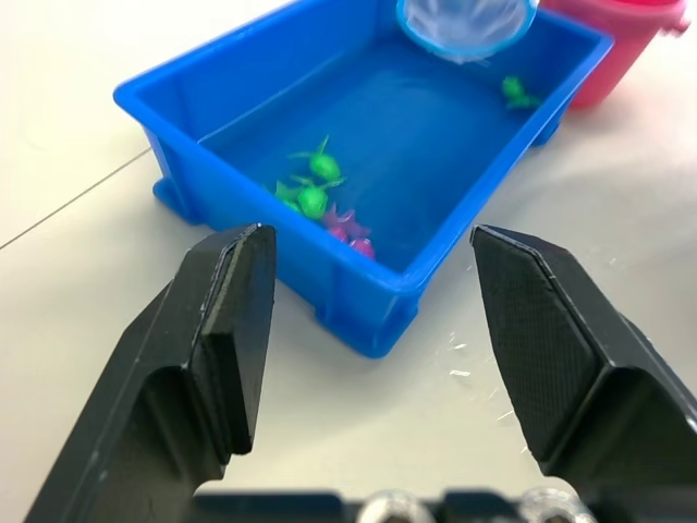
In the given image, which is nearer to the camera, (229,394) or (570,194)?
(229,394)

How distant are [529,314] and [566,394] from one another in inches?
0.57

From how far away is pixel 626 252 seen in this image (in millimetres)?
296

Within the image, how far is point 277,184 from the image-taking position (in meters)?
0.268

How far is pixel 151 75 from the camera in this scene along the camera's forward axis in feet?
0.720

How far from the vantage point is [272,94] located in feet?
0.976

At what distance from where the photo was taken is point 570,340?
6.0 centimetres

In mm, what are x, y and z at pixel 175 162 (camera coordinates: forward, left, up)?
(211, 85, 47)

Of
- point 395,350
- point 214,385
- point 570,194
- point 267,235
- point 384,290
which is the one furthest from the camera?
point 570,194

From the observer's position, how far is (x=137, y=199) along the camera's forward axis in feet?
0.892

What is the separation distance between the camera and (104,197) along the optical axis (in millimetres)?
272

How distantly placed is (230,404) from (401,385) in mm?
172

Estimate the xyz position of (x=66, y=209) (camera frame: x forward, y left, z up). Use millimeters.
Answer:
(265, 176, 31)

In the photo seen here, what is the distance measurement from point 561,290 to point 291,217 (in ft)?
0.422

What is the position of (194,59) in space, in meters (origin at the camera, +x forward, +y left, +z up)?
(0.233, 0.084, 0.109)

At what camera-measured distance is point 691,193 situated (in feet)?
1.115

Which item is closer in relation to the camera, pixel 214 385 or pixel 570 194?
pixel 214 385

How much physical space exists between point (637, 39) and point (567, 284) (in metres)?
0.356

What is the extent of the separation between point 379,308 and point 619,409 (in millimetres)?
133

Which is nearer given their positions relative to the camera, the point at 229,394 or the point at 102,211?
the point at 229,394

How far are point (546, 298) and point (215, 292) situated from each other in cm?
5.0

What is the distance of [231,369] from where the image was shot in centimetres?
6.0

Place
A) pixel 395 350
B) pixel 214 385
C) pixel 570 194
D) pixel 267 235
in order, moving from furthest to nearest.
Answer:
1. pixel 570 194
2. pixel 395 350
3. pixel 267 235
4. pixel 214 385
